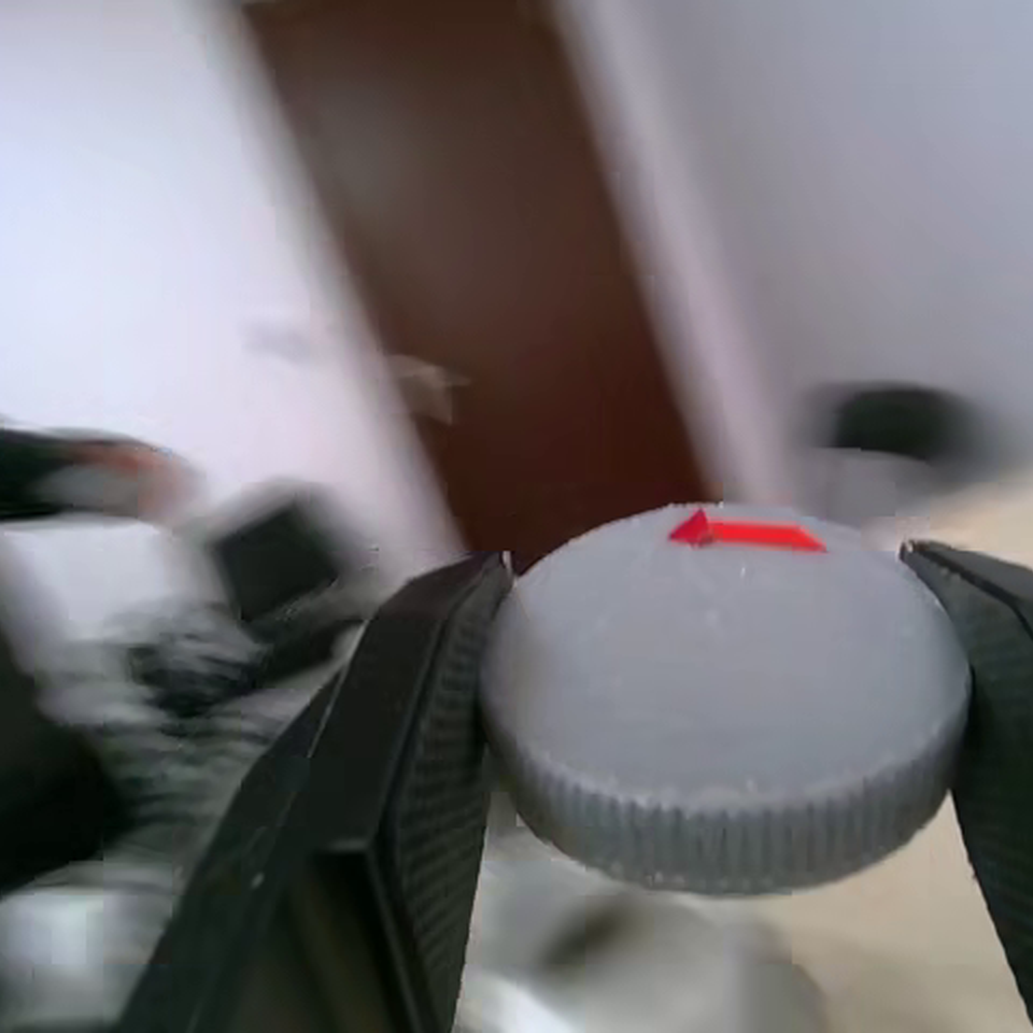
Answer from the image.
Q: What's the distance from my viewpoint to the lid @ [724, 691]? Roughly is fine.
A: Approximately 8 centimetres.
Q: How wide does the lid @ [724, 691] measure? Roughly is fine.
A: 5 centimetres
